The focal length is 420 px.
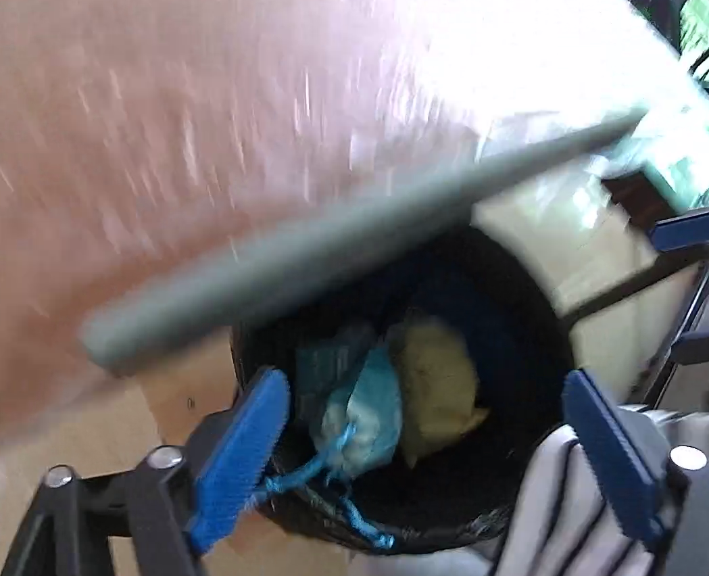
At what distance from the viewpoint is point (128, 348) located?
9.9 cm

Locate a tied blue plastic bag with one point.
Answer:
(364, 410)

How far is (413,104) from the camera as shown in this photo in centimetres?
15.2

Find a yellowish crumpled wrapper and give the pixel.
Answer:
(438, 383)

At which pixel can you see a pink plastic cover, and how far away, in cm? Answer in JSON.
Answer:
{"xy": [158, 65], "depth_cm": 13.7}

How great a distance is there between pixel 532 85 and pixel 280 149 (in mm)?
132

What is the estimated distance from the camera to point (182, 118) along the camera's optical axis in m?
0.13

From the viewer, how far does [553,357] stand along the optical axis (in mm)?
261

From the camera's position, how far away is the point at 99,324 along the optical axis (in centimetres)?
9.6

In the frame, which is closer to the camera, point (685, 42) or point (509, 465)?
point (509, 465)

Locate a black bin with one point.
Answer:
[496, 518]

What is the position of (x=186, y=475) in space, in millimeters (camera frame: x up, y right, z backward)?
(-36, -34, -72)

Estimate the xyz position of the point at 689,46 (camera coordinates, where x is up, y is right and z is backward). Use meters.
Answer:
(1.217, 1.603, -1.300)

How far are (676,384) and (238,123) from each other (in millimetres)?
1044

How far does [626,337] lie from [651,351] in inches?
3.95

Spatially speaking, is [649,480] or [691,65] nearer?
[649,480]

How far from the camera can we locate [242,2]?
0.16m

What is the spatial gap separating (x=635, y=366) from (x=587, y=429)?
1.09 meters

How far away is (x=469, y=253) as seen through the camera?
0.921ft

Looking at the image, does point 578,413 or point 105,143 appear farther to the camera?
point 105,143

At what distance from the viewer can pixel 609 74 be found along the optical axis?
205mm

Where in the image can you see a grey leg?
(327, 261)
